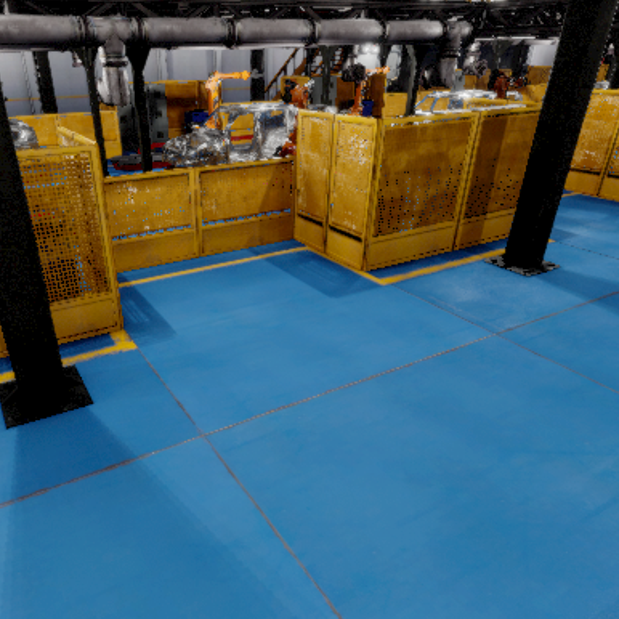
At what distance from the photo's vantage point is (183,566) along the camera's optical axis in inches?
131

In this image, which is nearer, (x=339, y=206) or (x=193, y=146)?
(x=339, y=206)

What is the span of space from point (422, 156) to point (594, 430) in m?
4.86

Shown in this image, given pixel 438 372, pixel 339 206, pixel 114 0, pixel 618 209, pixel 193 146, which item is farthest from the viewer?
pixel 193 146

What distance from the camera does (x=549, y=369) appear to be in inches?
239

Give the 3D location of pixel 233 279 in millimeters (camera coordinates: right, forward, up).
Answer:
(-1239, 8049, 442)

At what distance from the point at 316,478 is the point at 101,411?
2.24m

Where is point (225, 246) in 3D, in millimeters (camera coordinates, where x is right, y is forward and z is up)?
(-1554, 9177, 1104)

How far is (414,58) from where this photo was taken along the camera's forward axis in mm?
14664

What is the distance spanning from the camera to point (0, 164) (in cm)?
389

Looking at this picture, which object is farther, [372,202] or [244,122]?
[244,122]

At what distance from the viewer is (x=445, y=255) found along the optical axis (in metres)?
9.40

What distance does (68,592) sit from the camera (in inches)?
120

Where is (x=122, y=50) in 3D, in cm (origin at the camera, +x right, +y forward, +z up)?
(-358, 972, 486)

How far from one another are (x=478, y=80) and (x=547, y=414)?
92.3 ft

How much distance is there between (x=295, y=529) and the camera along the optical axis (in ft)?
12.2

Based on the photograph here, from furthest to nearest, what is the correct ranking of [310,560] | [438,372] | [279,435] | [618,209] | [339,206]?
[618,209] → [339,206] → [438,372] → [279,435] → [310,560]

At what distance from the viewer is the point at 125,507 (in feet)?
12.3

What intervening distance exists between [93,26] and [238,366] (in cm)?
743

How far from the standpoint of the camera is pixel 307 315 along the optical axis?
7.02 metres

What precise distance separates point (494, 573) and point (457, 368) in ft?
8.87

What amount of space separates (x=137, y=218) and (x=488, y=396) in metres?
5.73

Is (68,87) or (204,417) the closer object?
(204,417)
